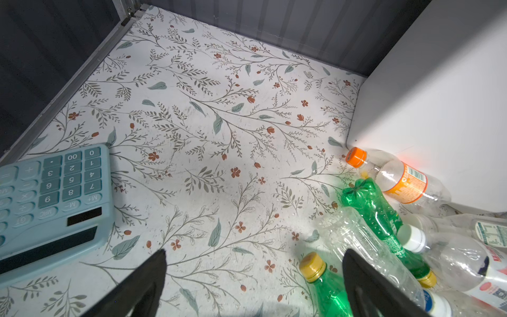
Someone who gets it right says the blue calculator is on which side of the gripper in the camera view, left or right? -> Left
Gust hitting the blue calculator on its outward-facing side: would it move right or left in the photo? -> Right
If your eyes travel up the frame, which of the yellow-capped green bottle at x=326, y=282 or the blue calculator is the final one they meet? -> The blue calculator
